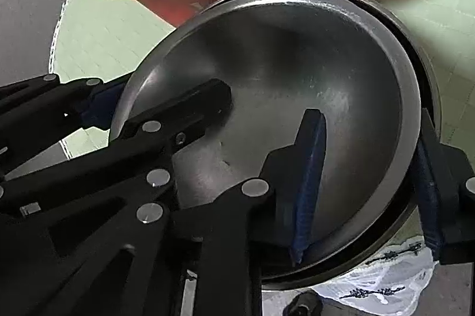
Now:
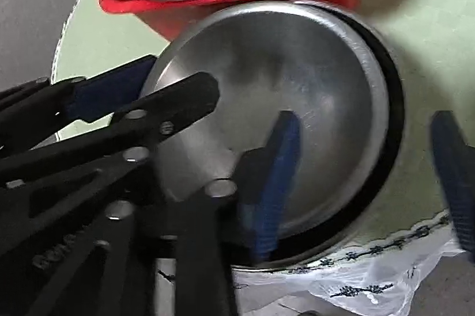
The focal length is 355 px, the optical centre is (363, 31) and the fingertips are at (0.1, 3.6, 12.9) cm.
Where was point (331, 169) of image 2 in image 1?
[356, 168]
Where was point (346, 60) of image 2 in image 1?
[369, 52]
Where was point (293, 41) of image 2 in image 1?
[310, 32]
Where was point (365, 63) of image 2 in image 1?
[391, 57]
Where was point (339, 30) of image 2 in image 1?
[361, 20]
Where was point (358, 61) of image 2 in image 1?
[384, 54]
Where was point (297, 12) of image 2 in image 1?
[314, 0]
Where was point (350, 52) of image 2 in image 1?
[375, 44]
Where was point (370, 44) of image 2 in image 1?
[395, 36]
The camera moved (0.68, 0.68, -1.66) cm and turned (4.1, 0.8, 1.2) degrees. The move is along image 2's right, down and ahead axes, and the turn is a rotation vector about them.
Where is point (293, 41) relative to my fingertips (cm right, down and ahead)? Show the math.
In image 1: (310, 32)
Lens distortion: small
With the camera's turn undone = (310, 32) rotated by (-4.1, -0.8, -1.2) degrees = (305, 59)
Shift in y = 59 - 41 = 18 px
Pixels from centre = 59 - 31 = 28 px
Depth = (focal length * move down - pixels from centre * move ahead) / shift = (355 * 0.68 - 28 * (-1.66)) / 18 = (241.4 - (-46.48)) / 18 = 287.88 / 18 = 16.0 cm
Right of the camera = (x - centre x) * depth / focal length = (293 - 363) * 16.0 / 355 = -3.2 cm
Down from the camera = (y - centre y) * depth / focal length = (41 - 31) * 16.0 / 355 = 0.5 cm
From the fingertips = (right, down, depth) - fingertips = (-3.2, 0.5, 16.0) - (0.1, 3.6, 12.9) = (-3.3, -3.1, 3.1) cm
Would the fingertips close on that exact spot? no
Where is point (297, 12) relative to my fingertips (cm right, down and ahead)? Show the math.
In image 1: (314, 0)
Lens distortion: small
With the camera's turn undone = (314, 0) rotated by (-4.1, -0.8, -1.2) degrees = (309, 27)
Shift in y = 27 - 12 = 15 px
Pixels from centre = 27 - 31 = -4 px
Depth = (focal length * move down - pixels from centre * move ahead) / shift = (355 * 0.68 - (-4) * (-1.66)) / 15 = (241.4 - 6.64) / 15 = 234.76 / 15 = 15.7 cm
Right of the camera = (x - centre x) * depth / focal length = (297 - 363) * 15.7 / 355 = -2.9 cm
Down from the camera = (y - centre y) * depth / focal length = (12 - 31) * 15.7 / 355 = -0.8 cm
From the fingertips = (right, down, depth) - fingertips = (-2.9, -0.8, 15.7) - (0.1, 3.6, 12.9) = (-3.0, -4.4, 2.8) cm
Would the fingertips close on that exact spot? no
